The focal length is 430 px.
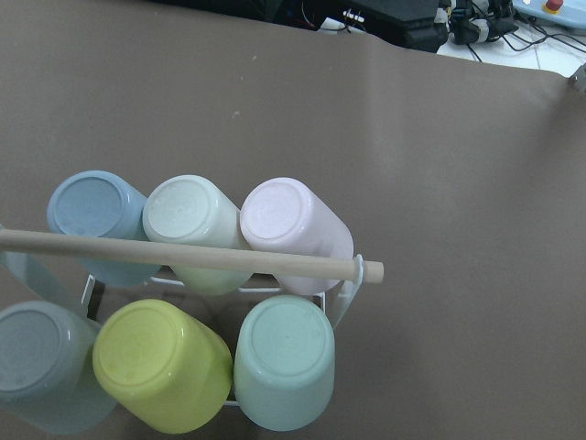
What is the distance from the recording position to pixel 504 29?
0.80 meters

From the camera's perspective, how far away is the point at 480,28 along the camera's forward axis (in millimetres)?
785

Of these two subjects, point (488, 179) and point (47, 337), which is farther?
point (488, 179)

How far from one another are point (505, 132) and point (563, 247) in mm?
172

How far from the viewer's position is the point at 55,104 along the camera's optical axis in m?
0.52

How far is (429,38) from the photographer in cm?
64.2

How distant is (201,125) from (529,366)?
44.9cm

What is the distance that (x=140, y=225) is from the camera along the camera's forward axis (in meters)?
0.29

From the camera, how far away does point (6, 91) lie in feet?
1.71

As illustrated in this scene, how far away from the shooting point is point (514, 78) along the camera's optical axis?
626 millimetres

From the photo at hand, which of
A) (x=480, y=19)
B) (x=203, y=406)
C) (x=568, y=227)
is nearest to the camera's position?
(x=203, y=406)

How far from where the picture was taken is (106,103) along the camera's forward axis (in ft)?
1.73

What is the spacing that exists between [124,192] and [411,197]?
337 mm

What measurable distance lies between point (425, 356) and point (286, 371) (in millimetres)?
228

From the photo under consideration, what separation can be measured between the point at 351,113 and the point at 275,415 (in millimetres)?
402

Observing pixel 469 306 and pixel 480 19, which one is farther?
pixel 480 19

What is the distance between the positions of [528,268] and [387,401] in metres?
0.23

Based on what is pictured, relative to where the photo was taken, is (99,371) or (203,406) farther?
(203,406)

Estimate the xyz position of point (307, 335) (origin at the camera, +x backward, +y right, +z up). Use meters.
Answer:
(-0.251, 0.008, -0.067)

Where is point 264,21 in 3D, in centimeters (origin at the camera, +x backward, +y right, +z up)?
(-63.8, -4.4, 30.1)

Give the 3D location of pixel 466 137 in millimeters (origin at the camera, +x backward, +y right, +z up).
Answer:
(-563, 229, 113)

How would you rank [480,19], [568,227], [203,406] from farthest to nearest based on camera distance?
[480,19] → [568,227] → [203,406]

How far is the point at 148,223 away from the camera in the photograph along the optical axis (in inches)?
11.26
